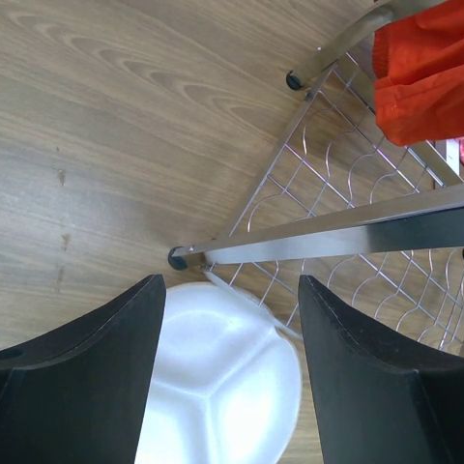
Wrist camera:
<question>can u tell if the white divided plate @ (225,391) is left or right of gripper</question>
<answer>left</answer>
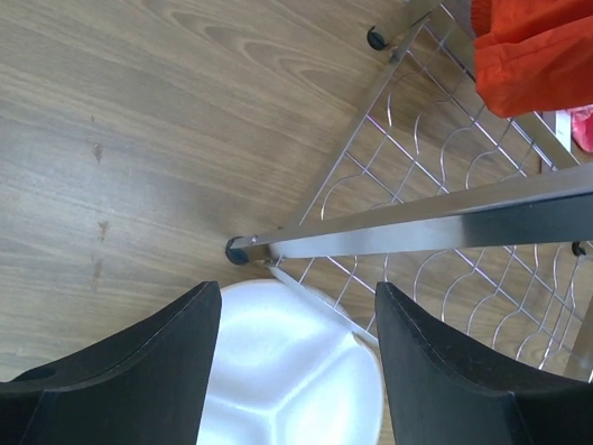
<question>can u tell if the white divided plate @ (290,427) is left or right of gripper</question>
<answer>left</answer>
